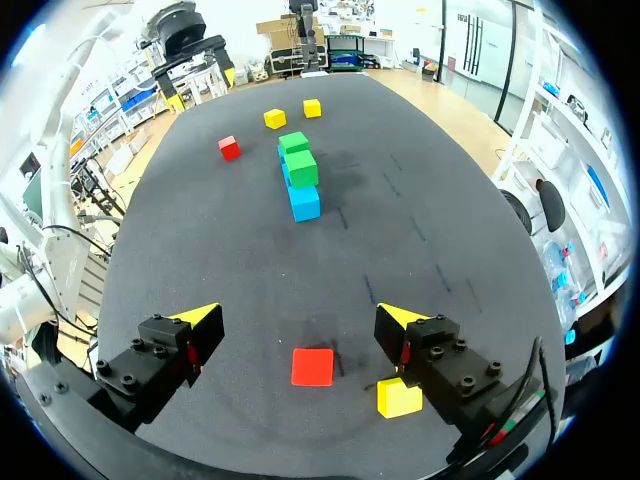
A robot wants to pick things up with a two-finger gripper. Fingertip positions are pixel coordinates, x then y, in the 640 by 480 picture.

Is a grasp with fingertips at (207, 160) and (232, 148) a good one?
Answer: No

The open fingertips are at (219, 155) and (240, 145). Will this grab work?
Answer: Yes

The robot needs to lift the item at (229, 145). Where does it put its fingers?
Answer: [[217, 157], [243, 146]]

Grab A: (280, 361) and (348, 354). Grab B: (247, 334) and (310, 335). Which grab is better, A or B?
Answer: A

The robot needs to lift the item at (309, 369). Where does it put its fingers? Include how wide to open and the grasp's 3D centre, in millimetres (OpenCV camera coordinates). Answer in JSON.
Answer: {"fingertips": [[284, 365], [345, 365]], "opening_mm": 51, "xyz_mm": [6, 112, 152]}

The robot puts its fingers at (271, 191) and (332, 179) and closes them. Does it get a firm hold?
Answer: Yes

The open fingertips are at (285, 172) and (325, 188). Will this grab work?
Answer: Yes

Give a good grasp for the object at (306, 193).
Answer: [[278, 191], [327, 182]]

